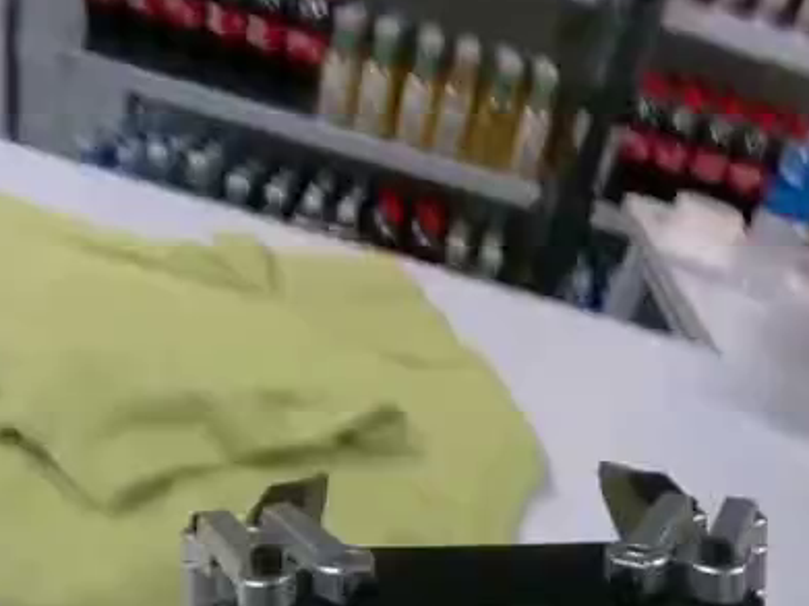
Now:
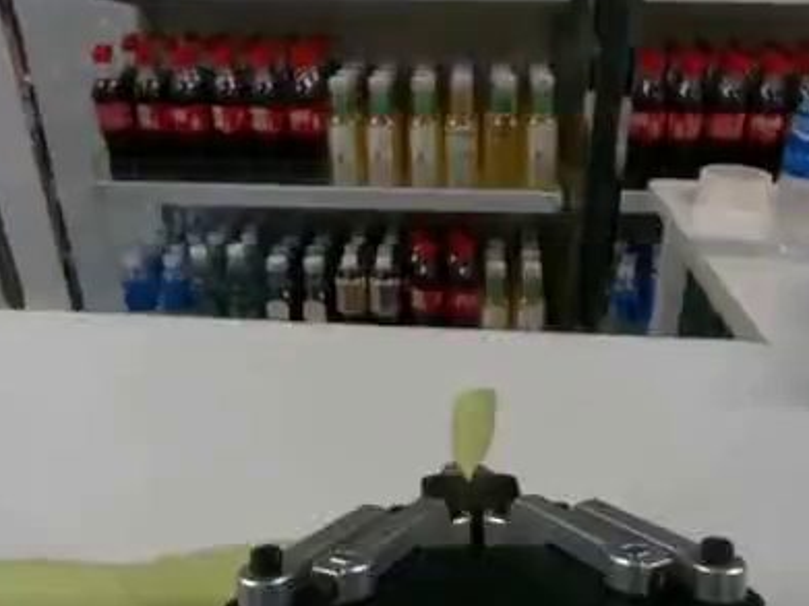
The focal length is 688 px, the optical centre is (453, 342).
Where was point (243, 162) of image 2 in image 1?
[227, 71]
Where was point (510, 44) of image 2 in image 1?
[520, 30]
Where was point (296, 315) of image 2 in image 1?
hidden
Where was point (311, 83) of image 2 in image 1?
[317, 11]
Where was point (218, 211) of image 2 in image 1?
[186, 116]
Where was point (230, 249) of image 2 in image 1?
[191, 157]
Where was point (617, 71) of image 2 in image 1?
[620, 85]
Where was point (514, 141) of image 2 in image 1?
[505, 126]
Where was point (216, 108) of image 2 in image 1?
[212, 6]
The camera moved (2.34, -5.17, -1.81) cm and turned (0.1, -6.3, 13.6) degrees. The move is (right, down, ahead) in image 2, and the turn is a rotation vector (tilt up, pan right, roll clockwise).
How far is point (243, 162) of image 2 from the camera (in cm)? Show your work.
Match in image 1: (227, 71)
Lens distortion: small
Corrected for the turn = (227, 71) rotated by (-0.1, 6.3, -13.6) degrees = (253, 131)
Parallax in y = 131 − 162 = -31 px
Pixels from centre = 131 − 342 = -211 px
Depth = (focal length × move down − pixels from centre × move ahead) / parallax = (688 × (-5.17) − (-211) × (-1.81)) / (-31) = (-3556.96 − 381.91) / (-31) = -3938.87 / (-31) = 127.1 cm
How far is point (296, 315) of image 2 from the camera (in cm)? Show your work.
Match in image 1: hidden, so can't triangulate
Depth ≈ 139.3 cm
